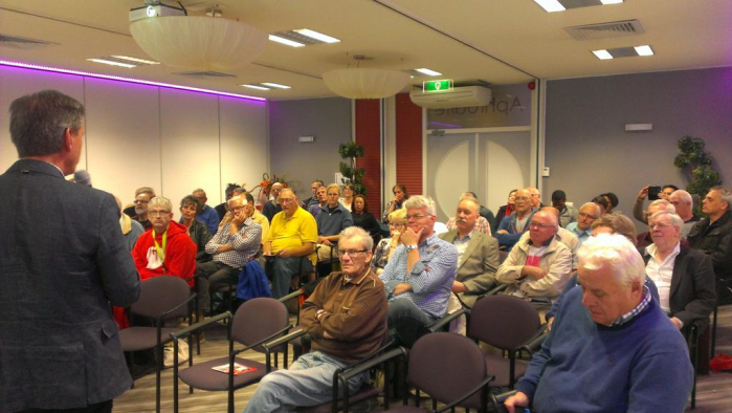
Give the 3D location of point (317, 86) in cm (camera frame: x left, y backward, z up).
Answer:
(86, -1029, 213)

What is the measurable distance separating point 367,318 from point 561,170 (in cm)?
731

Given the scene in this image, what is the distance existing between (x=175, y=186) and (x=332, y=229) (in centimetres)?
432

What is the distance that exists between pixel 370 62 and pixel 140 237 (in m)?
3.93

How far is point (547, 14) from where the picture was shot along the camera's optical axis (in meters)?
5.28

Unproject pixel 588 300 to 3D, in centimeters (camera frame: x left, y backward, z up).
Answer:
(-74, -194, -31)

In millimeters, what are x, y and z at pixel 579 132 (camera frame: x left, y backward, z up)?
(-3456, -9375, 1194)

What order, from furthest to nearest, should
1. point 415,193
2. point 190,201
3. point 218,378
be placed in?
point 415,193, point 190,201, point 218,378

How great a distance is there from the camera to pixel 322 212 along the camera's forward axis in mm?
7664

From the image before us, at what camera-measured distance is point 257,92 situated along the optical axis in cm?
1120

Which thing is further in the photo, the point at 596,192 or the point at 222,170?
the point at 222,170

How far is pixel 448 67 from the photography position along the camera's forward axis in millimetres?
8273

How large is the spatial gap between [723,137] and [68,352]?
9.09 metres

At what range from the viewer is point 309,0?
4.77 meters

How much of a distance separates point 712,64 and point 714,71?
19cm

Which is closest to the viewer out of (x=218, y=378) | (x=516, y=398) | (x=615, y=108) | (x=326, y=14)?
(x=516, y=398)

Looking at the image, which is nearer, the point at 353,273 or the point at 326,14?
the point at 353,273

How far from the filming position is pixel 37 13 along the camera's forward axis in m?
5.16

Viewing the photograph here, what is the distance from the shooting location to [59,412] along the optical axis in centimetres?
169

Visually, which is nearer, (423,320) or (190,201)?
(423,320)

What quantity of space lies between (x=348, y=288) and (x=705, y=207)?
3.88 meters

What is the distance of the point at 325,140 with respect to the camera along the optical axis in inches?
469

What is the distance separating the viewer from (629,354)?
1.89 metres
